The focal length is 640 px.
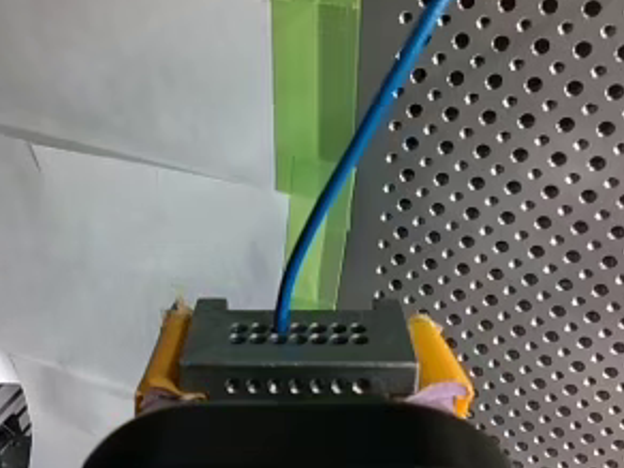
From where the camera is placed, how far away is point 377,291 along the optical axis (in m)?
0.44

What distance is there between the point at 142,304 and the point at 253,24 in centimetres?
24.8

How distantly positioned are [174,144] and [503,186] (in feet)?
0.69

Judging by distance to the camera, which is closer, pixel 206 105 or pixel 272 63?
pixel 272 63

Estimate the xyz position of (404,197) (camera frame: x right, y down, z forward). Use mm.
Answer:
(57, -22, 397)

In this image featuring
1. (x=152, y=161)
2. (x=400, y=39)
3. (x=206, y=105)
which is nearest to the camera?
(x=400, y=39)

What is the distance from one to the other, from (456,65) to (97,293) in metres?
0.33

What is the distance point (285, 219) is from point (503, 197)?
138 mm

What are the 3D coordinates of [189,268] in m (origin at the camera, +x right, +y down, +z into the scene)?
(-0.091, 0.025, 0.474)

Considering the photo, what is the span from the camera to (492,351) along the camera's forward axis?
0.43 meters

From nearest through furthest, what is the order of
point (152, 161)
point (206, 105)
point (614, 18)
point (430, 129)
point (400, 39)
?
point (614, 18) → point (400, 39) → point (430, 129) → point (206, 105) → point (152, 161)

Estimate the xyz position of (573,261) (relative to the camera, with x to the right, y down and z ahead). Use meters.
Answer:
(0.156, 0.017, 0.391)

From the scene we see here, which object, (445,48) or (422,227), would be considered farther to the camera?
(422,227)

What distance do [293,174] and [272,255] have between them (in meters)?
0.07

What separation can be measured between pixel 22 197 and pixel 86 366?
0.576 ft

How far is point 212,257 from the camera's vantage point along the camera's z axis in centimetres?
46.2

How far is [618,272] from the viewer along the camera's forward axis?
38.6 centimetres

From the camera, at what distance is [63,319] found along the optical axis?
0.55m

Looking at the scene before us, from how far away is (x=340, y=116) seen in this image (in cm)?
38.2

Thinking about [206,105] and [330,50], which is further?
[206,105]

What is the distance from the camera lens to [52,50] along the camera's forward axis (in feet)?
1.36

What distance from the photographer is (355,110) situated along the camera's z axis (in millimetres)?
378

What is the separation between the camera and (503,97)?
35.4 cm
